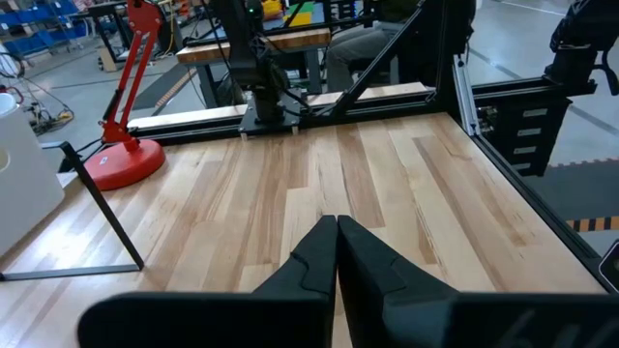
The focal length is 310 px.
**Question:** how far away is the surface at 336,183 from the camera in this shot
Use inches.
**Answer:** Around 19.5 in.

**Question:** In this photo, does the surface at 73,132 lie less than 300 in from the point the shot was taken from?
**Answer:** Yes.

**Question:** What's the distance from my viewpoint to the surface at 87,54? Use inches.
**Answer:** Around 206.2 in.

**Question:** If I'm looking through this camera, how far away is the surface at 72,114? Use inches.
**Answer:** Around 136.5 in.

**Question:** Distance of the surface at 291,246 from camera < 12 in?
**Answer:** No.

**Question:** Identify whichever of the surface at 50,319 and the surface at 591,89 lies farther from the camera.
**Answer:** The surface at 591,89.

